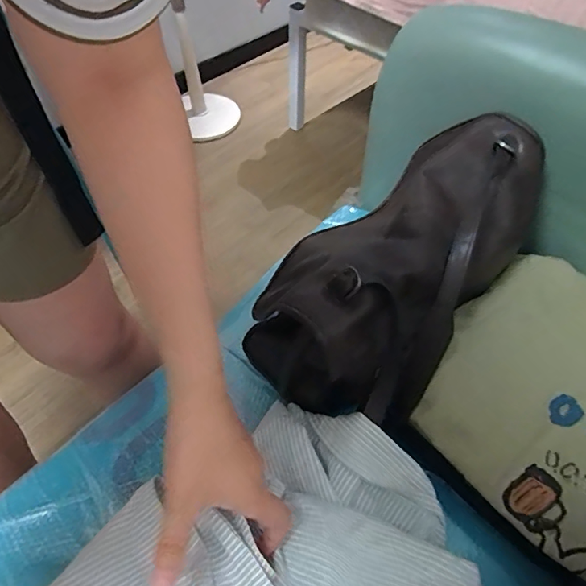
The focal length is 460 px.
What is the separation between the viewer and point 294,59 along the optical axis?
139.2 centimetres

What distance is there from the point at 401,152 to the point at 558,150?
23.3 centimetres

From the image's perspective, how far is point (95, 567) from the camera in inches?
13.93

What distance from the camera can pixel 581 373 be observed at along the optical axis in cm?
48.9

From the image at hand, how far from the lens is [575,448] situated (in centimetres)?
44.6

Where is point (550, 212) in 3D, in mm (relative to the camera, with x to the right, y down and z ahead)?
(307, -96, 555)

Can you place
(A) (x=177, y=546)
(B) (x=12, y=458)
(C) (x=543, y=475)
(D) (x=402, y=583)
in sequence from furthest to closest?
(B) (x=12, y=458) → (C) (x=543, y=475) → (D) (x=402, y=583) → (A) (x=177, y=546)

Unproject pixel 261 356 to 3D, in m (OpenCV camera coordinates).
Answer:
(-0.037, 0.075, 0.544)

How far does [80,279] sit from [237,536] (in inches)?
13.72

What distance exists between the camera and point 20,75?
400 millimetres

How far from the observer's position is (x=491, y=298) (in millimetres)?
525

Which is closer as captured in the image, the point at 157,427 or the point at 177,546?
the point at 177,546

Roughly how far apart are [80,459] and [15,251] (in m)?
0.24

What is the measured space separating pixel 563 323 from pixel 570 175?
0.17 m

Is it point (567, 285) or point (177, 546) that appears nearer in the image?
point (177, 546)

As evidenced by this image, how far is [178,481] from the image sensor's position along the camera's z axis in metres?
0.30

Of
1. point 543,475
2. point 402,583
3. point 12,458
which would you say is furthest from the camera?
point 12,458

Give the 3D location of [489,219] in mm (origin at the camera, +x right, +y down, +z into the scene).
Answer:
(202, -75, 476)

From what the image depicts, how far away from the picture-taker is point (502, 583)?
45.0 cm

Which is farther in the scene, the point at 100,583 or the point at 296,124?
the point at 296,124

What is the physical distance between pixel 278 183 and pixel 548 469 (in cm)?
115.0

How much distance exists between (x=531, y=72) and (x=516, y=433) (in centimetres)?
37.1

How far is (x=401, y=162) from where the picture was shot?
0.70 metres
